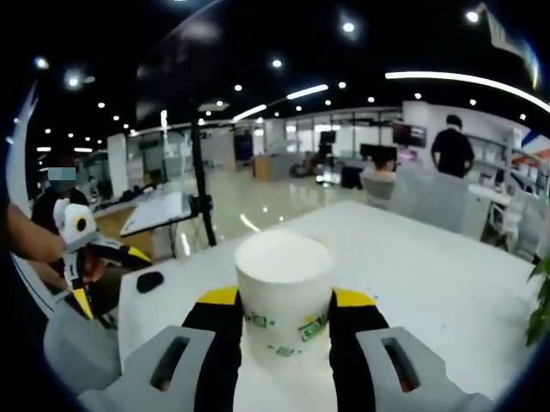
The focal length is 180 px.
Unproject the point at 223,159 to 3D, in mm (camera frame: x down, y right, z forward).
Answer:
(-1655, -2012, 5673)

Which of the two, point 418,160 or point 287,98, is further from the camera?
point 287,98

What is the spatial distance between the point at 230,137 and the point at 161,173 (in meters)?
2.632

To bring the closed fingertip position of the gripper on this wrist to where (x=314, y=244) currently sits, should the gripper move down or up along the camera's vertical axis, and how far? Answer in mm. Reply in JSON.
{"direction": "up", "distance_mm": 36}

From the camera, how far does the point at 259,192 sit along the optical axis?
178.49 inches

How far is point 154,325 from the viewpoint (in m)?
0.271

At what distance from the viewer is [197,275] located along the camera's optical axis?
46.5 cm

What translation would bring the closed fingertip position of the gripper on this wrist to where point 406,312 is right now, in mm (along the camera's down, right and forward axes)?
(183, 269, 168)

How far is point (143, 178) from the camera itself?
4625 mm

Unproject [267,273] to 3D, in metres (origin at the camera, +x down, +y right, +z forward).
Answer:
(0.029, -0.008, 0.078)

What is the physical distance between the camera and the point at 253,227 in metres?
2.762

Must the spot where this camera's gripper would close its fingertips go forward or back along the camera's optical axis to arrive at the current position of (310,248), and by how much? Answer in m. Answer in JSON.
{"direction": "back", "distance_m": 0.032}

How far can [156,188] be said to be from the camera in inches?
69.86

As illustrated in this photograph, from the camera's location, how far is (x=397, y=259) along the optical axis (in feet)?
1.618

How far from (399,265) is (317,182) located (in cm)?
497.8

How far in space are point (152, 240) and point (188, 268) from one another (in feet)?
5.321

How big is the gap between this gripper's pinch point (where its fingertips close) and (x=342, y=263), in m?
0.428

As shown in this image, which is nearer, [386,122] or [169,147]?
[386,122]

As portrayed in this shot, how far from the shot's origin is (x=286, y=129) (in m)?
5.555

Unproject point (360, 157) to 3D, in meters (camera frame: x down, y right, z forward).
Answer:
(-1.520, 2.244, 4.907)

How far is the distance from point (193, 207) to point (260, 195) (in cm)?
367.9

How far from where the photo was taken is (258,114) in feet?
17.949

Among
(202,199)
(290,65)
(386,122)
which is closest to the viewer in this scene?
(202,199)

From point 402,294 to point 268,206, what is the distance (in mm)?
3337

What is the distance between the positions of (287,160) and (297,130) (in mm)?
1130

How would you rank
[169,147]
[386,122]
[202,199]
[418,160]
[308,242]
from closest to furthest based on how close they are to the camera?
1. [308,242]
2. [202,199]
3. [418,160]
4. [386,122]
5. [169,147]

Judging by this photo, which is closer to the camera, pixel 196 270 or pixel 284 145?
pixel 196 270
